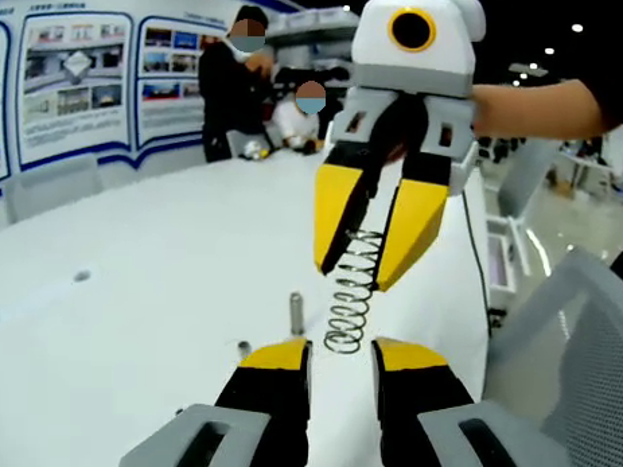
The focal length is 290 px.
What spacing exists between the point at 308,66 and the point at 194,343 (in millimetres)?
3681

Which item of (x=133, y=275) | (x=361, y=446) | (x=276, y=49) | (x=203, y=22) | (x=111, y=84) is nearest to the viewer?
(x=361, y=446)

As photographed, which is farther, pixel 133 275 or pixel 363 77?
pixel 133 275

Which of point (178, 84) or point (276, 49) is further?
point (276, 49)

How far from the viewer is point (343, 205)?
0.113 meters

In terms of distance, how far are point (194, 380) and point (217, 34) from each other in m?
2.849

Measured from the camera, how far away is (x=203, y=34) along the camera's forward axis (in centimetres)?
200.2

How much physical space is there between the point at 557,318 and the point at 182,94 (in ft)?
8.735

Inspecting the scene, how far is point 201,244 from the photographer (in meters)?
0.538

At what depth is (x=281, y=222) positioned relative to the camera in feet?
2.117

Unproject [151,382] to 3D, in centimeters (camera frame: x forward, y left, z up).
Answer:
(24.1, 17.3, -16.3)

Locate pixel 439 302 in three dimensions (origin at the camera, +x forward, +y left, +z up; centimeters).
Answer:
(37.7, -18.2, -10.3)

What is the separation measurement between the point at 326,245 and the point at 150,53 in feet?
8.093

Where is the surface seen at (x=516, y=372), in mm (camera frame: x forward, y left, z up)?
(229, -219, -162)

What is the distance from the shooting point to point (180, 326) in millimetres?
328

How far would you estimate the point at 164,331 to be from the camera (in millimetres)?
315

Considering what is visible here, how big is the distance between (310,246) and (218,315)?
0.237 meters

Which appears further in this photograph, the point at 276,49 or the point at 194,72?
the point at 276,49

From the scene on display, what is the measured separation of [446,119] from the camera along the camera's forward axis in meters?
0.138

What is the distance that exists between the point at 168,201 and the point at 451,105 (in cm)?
80.3

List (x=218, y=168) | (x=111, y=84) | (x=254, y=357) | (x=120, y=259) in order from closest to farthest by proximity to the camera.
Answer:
(x=254, y=357), (x=120, y=259), (x=218, y=168), (x=111, y=84)

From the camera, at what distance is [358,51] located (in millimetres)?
148

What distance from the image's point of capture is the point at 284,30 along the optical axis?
7.252 feet
